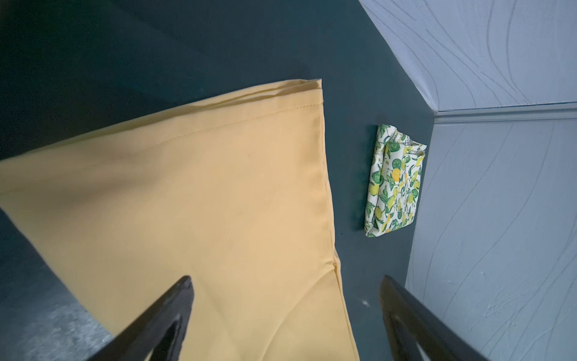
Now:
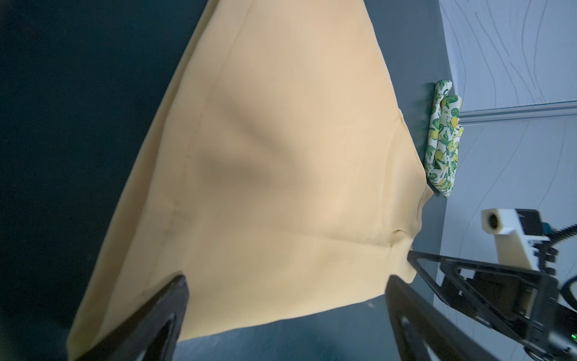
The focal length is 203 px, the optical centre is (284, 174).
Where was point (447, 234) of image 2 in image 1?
[418, 247]
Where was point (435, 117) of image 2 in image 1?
[374, 170]
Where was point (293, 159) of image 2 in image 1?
out of view
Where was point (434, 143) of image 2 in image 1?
[373, 199]
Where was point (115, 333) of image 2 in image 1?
on the gripper
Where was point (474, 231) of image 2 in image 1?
[445, 245]
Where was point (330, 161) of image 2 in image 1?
out of view
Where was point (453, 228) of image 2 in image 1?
[424, 241]
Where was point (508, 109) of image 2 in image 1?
[490, 109]
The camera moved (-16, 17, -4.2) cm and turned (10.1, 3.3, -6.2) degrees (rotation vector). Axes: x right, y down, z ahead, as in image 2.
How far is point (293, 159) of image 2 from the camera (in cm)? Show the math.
Same point in image 1: out of view, so can't triangulate
Depth ≈ 13.1 cm
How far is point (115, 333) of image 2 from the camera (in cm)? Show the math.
Same point in image 1: it moves with the camera, so can't triangulate
Depth ≈ 6.3 cm
